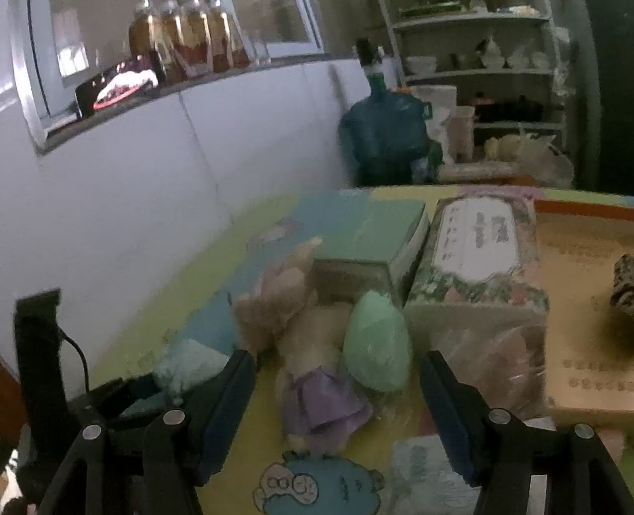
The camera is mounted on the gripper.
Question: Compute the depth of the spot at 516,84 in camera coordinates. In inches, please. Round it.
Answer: I'd estimate 56 inches.

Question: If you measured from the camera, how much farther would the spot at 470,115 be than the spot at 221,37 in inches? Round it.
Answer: Roughly 26 inches.

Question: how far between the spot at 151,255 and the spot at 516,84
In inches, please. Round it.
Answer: Looks like 84 inches.

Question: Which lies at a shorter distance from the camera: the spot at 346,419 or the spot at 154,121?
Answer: I'd say the spot at 346,419.

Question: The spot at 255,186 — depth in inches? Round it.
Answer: The camera is 24 inches from the spot at 255,186.

